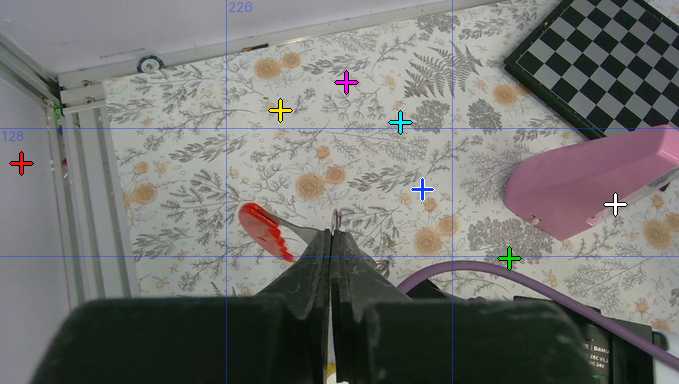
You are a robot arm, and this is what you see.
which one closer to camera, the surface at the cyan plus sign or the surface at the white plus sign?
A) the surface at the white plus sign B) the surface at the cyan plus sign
A)
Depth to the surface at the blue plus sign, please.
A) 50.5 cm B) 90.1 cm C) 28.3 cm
A)
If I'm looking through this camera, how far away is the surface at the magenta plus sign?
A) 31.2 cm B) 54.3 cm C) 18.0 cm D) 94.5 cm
B)
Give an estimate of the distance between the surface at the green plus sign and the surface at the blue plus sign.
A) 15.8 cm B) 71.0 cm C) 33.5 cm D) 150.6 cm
A)
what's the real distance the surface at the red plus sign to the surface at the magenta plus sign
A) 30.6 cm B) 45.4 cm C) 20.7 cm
B)
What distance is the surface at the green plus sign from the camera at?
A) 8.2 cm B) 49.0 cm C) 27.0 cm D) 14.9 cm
B)
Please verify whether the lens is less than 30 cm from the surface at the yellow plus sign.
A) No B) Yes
A)
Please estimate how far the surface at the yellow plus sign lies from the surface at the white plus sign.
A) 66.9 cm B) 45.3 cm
B)
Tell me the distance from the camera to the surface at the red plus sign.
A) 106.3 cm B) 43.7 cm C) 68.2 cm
B)
